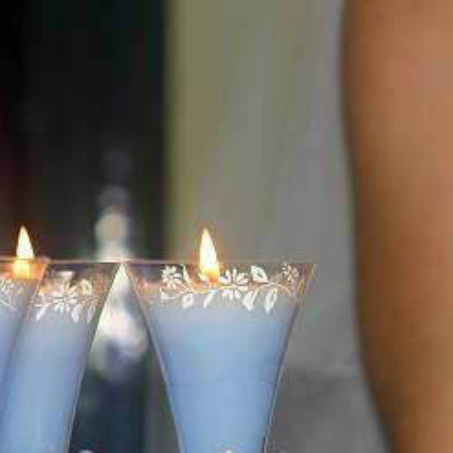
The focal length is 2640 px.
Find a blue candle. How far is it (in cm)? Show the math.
Location: (220, 347)
Edges: (220, 274), (222, 450)
Size in pixels = √((222 − 220)² + (450 − 274)²) = 176 px
Real size ≈ 6.3 cm
Depth = focal length × real size ÷ size in pixels = 2640 × 6.3 ÷ 176 = 94.5 cm
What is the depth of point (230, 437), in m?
0.940
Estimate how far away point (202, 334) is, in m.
0.936
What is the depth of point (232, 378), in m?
0.934
